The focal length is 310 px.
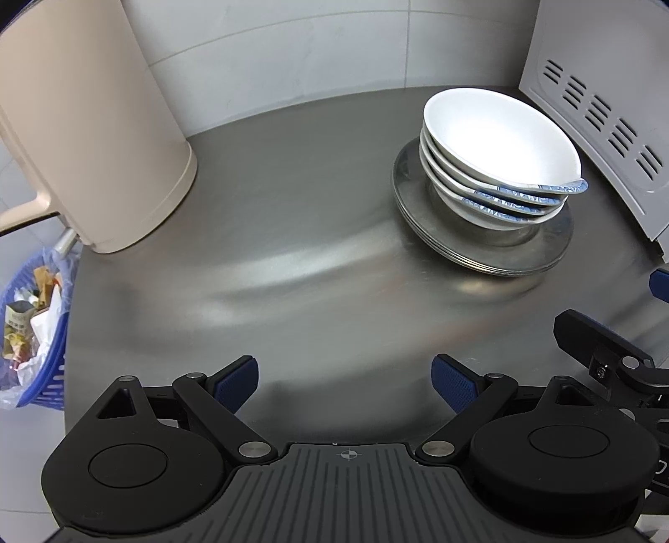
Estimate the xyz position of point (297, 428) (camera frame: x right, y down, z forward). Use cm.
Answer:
(-2.9, 8.3, 17.0)

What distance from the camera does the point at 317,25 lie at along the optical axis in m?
0.242

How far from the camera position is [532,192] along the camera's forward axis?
150 millimetres

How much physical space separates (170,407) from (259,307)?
124 mm

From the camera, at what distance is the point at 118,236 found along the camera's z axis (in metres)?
0.223

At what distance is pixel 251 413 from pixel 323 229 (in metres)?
0.142

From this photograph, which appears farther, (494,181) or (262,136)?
(262,136)

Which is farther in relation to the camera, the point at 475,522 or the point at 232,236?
the point at 232,236

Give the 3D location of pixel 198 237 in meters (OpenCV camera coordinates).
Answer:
(-0.124, -0.041, 0.238)

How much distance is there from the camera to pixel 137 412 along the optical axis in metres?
0.070

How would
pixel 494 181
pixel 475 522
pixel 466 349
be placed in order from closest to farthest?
1. pixel 475 522
2. pixel 494 181
3. pixel 466 349

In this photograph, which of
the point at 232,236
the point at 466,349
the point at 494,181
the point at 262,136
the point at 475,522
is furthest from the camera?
the point at 262,136

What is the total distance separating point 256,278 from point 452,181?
5.79 inches

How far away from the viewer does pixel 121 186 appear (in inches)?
7.69

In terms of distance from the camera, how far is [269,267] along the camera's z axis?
8.75 inches

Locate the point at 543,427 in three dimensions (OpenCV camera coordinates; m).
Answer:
(0.048, 0.034, 0.060)

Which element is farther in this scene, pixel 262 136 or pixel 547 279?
pixel 262 136

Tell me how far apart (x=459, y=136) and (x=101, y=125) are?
27.2 cm

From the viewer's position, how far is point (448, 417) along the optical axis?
171mm

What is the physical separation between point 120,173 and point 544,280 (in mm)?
345

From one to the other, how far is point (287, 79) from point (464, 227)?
0.838 feet

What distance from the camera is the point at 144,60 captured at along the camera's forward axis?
171mm

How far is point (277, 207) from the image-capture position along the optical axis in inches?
9.82
